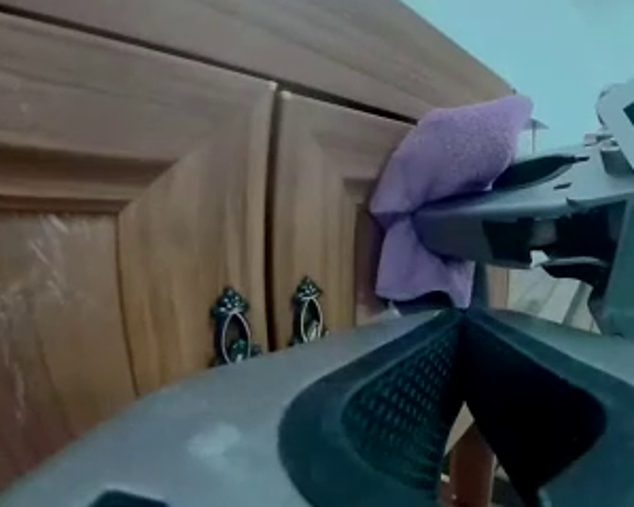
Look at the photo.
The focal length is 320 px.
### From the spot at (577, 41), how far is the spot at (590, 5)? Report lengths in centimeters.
Roughly 32.9 centimeters.

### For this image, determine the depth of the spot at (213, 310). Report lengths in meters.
It's about 0.128 meters away.

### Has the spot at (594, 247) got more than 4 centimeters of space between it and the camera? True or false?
True

